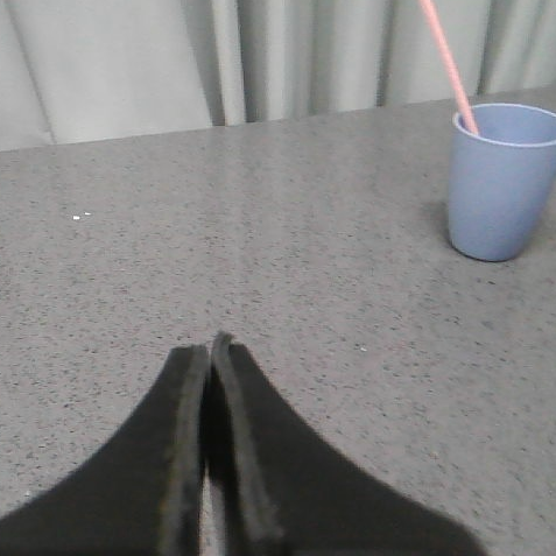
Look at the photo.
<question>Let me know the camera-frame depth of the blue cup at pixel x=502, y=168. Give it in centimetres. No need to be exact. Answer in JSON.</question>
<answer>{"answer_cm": 40}</answer>
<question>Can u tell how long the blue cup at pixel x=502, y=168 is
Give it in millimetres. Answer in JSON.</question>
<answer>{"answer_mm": 121}</answer>
